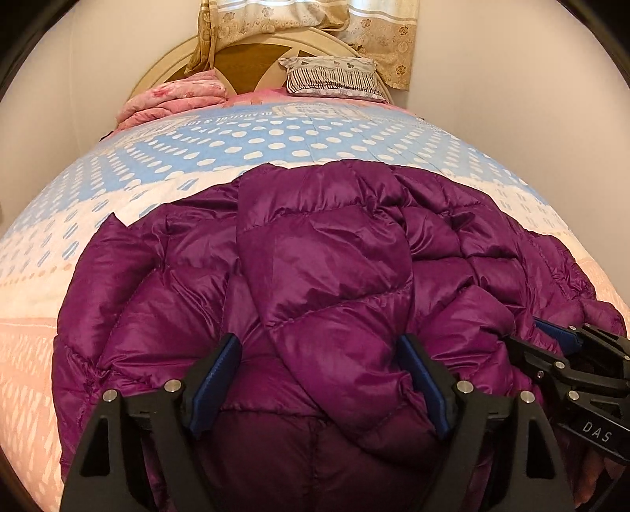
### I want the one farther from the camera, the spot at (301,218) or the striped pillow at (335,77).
The striped pillow at (335,77)

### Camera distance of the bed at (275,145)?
Roughly 37.2 centimetres

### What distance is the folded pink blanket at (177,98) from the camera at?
Roughly 77.7 centimetres

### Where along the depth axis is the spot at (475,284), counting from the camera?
Roughly 11.3 centimetres

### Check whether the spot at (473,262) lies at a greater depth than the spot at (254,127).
No

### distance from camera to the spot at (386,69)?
Roughly 115.5 centimetres

